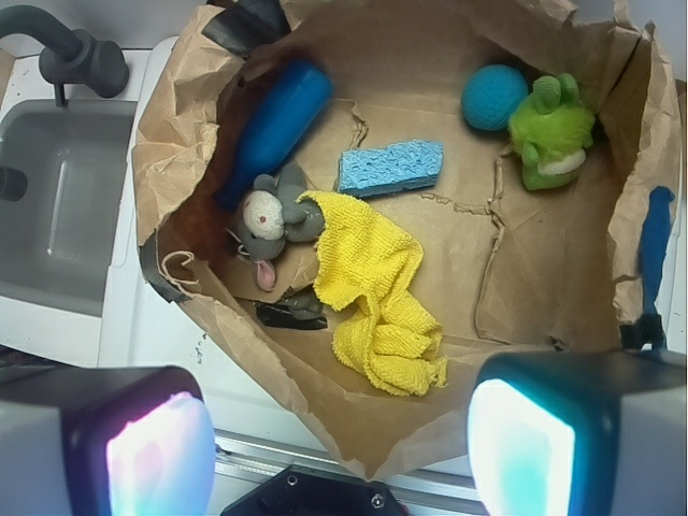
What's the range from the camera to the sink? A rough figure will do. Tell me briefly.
I'd estimate 363 millimeters.
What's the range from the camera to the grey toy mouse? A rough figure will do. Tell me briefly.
I'd estimate 206 millimeters.
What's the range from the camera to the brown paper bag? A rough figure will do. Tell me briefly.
I'd estimate 159 millimeters.
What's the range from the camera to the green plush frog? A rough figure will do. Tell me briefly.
I'd estimate 188 millimeters.
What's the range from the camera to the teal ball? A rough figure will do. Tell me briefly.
I'd estimate 208 millimeters.
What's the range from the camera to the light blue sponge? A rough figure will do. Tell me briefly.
I'd estimate 221 millimeters.
